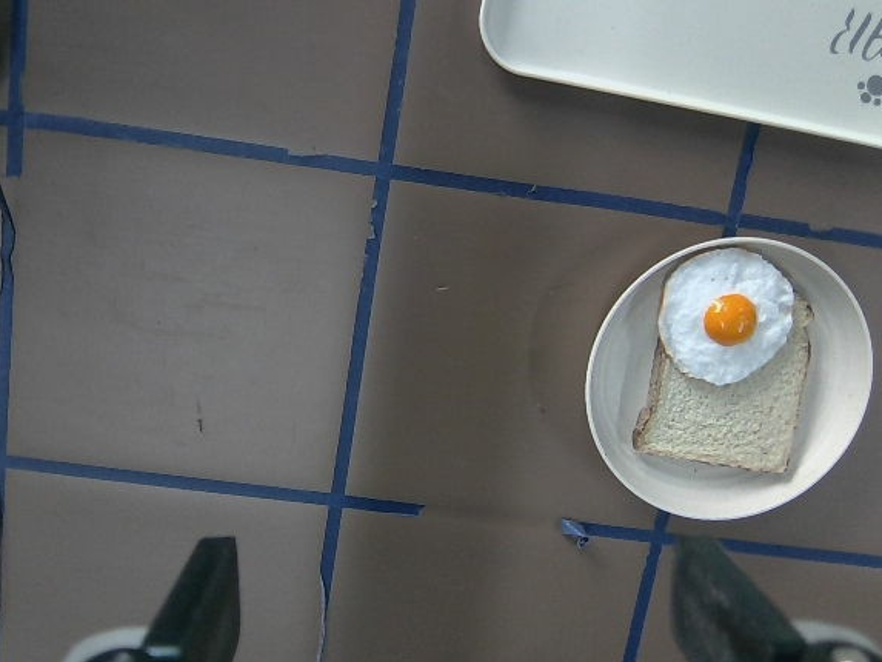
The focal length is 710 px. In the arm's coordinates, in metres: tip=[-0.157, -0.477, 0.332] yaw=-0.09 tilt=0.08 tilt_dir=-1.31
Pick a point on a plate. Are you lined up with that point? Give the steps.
Plate: pixel (688, 488)
Going straight down, the gripper lands at: (397, 292)
Error right in the image ≈ 0.208 m
Error up in the image ≈ -0.143 m
Image right, in the arm's axes = (cos(yaw), sin(yaw)) = (cos(-0.09), sin(-0.09)) = (0.996, -0.090)
Image up, in the arm's axes = (-sin(yaw), cos(yaw)) = (0.090, 0.996)
Move = error right * image right + error up * image up = 0.208 * (0.996, -0.090) + (-0.143) * (0.090, 0.996) = (0.194, -0.161) m
Goal = tip + move = (-0.157, -0.477) + (0.194, -0.161) = (0.037, -0.638) m
Length of the move = sqrt(0.194^2 + (-0.161)^2) = 0.252 m
Lined up (within 0.02 m)? 0.252 >= 0.02, so no
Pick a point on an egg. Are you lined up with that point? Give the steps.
Egg: pixel (725, 310)
Going straight down, the gripper lands at: (397, 292)
Error right in the image ≈ 0.214 m
Error up in the image ≈ -0.008 m
Image right, in the arm's axes = (cos(yaw), sin(yaw)) = (cos(-0.09), sin(-0.09)) = (0.996, -0.090)
Image up, in the arm's axes = (-sin(yaw), cos(yaw)) = (0.090, 0.996)
Move = error right * image right + error up * image up = 0.214 * (0.996, -0.090) + (-0.008) * (0.090, 0.996) = (0.212, -0.027) m
Goal = tip + move = (-0.157, -0.477) + (0.212, -0.027) = (0.055, -0.504) m
Length of the move = sqrt(0.212^2 + (-0.027)^2) = 0.214 m
Lined up (within 0.02 m)? 0.214 >= 0.02, so no
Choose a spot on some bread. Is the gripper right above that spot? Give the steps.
Bread: pixel (736, 425)
Going straight down, the gripper lands at: (397, 292)
Error right in the image ≈ 0.235 m
Error up in the image ≈ -0.093 m
Image right, in the arm's axes = (cos(yaw), sin(yaw)) = (cos(-0.09), sin(-0.09)) = (0.996, -0.090)
Image up, in the arm's axes = (-sin(yaw), cos(yaw)) = (0.090, 0.996)
Move = error right * image right + error up * image up = 0.235 * (0.996, -0.090) + (-0.093) * (0.090, 0.996) = (0.226, -0.114) m
Goal = tip + move = (-0.157, -0.477) + (0.226, -0.114) = (0.069, -0.591) m
Length of the move = sqrt(0.226^2 + (-0.114)^2) = 0.253 m
Lined up (within 0.02 m)? 0.253 >= 0.02, so no
